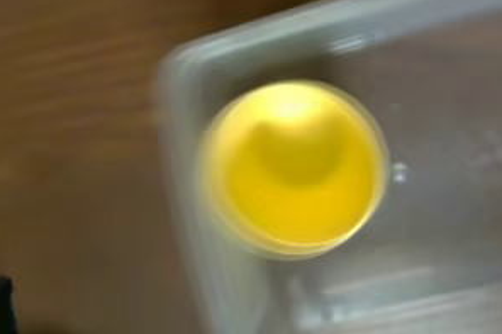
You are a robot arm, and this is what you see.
The cup appears at a camera distance of 27.0 centimeters.
The cup measures 8.1 centimeters across.
